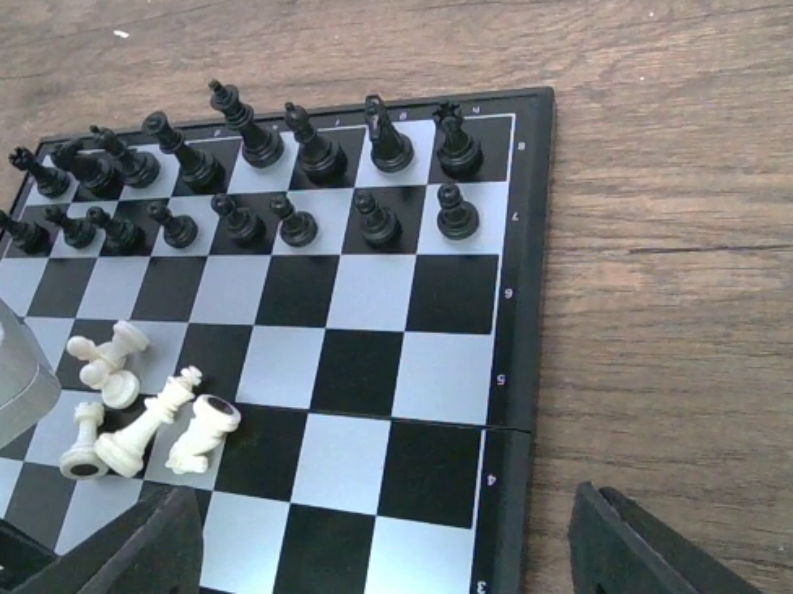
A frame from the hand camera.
end effector approach distance the pawn at pixel (459, 216): 153mm
lateral move to align with the board at pixel (361, 500): 7mm left
hand lateral shift for the pawn at pixel (459, 216): 28mm right
fingertip plane to the board at pixel (361, 500): 91mm
